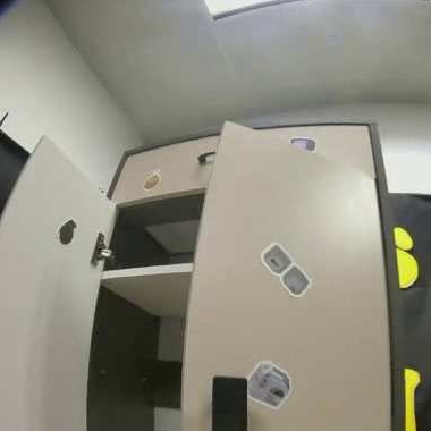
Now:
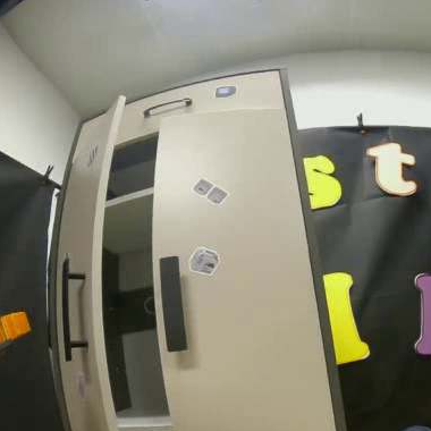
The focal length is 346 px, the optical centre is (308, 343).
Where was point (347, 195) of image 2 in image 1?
[424, 277]
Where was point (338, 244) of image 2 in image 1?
[410, 334]
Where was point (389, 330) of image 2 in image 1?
out of view
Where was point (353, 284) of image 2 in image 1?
[420, 382]
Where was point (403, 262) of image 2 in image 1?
out of view
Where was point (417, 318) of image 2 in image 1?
out of view
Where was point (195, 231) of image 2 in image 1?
[253, 347]
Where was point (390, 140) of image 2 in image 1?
out of view
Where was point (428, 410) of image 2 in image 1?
out of view
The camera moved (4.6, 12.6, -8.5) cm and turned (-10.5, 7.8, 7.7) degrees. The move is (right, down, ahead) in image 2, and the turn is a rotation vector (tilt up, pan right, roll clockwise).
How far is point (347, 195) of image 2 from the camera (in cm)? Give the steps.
Match in image 1: (424, 277)
Lens distortion: too large to triangulate
Depth by eye ≈ 107.6 cm
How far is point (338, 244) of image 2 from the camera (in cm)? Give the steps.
Match in image 1: (410, 334)
Lens distortion: too large to triangulate
Depth by eye ≈ 106.5 cm
